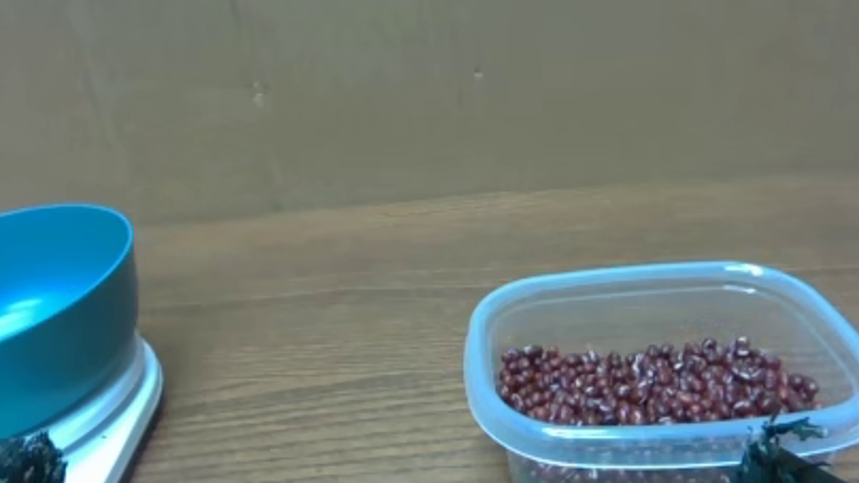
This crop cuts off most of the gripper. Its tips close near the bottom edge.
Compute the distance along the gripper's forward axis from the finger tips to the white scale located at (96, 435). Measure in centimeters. 20.3cm along the approach axis.
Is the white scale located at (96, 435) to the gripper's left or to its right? Should be left.
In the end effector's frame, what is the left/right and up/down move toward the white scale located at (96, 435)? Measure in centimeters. You'd move 15.7cm left and 17.5cm down.
